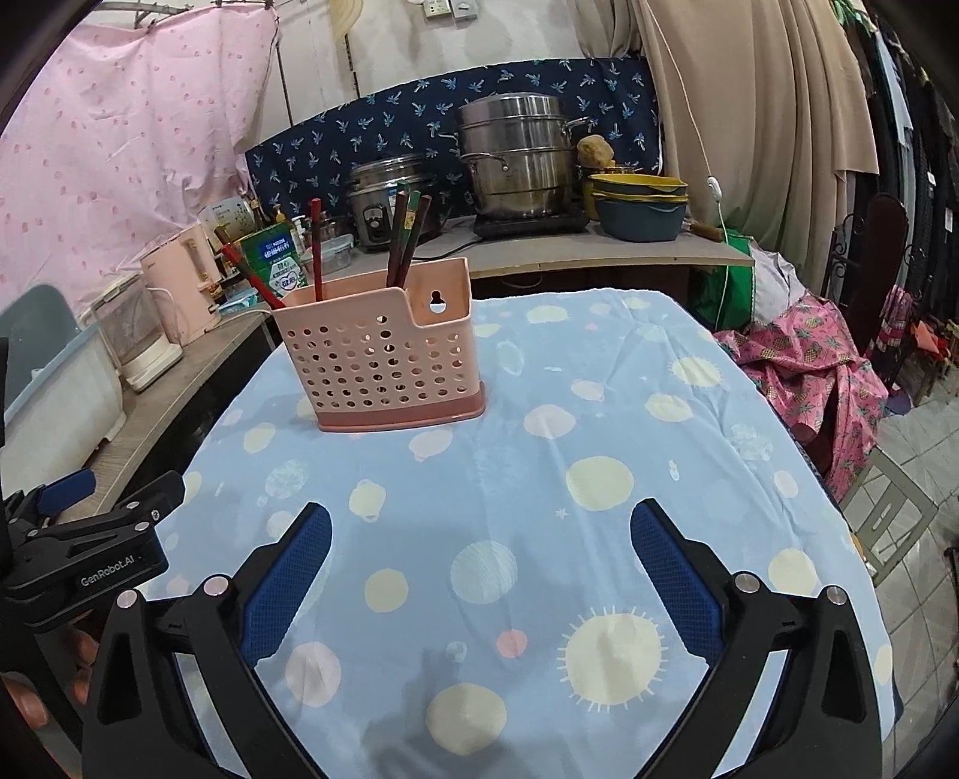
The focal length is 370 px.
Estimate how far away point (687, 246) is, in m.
0.690
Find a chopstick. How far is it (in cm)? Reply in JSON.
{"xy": [317, 212], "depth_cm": 26.4}
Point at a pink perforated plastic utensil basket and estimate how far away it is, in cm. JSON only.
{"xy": [381, 358], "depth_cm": 32.5}
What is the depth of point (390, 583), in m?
0.236
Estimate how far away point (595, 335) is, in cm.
46.5
